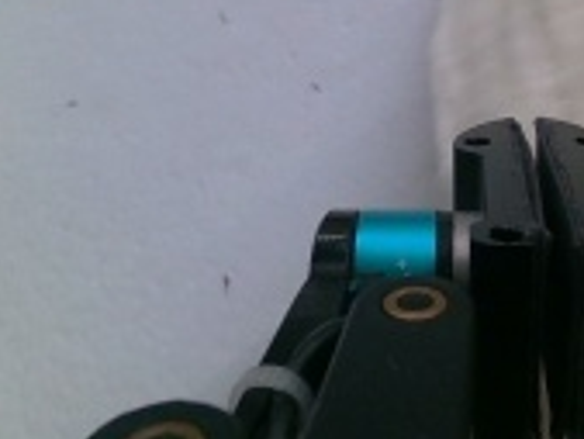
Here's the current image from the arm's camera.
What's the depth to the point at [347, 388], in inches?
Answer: around 2.5 inches
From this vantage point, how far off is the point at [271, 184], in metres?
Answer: around 0.161 metres
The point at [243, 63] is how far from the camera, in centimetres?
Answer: around 17.7 centimetres
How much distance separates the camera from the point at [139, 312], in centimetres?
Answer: around 15.5 centimetres
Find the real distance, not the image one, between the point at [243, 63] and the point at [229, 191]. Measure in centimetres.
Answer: around 3.3 centimetres
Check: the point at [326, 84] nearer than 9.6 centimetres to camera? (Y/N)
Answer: N
